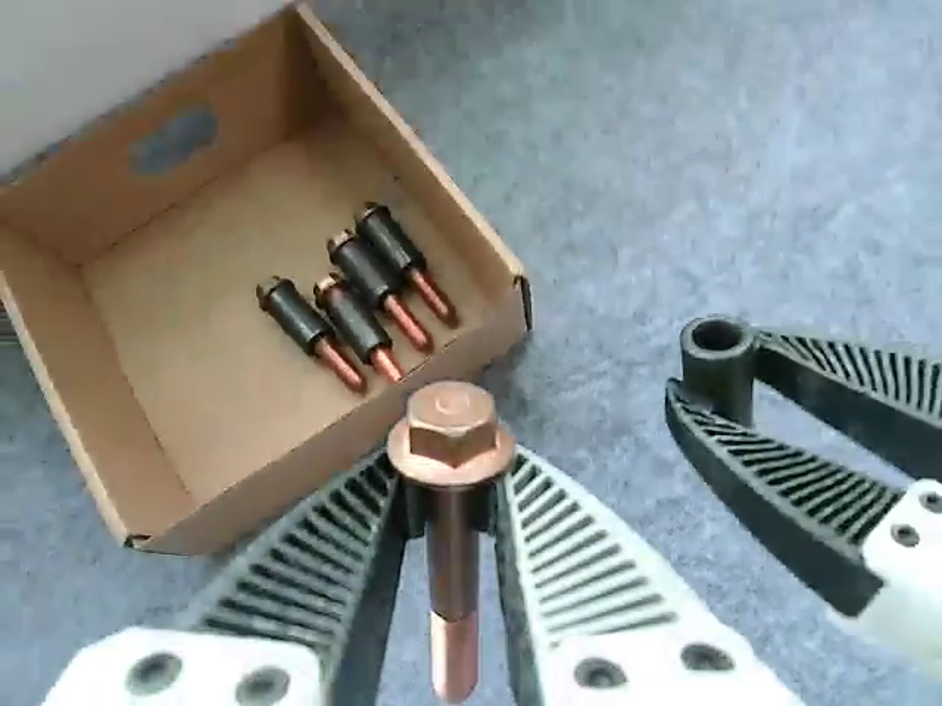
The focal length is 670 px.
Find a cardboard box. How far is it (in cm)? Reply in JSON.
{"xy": [142, 234], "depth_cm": 33.9}
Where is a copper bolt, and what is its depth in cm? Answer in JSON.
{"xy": [449, 444], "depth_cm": 11.0}
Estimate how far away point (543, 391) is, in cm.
30.6
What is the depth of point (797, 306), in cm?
31.6
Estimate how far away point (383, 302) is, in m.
0.312
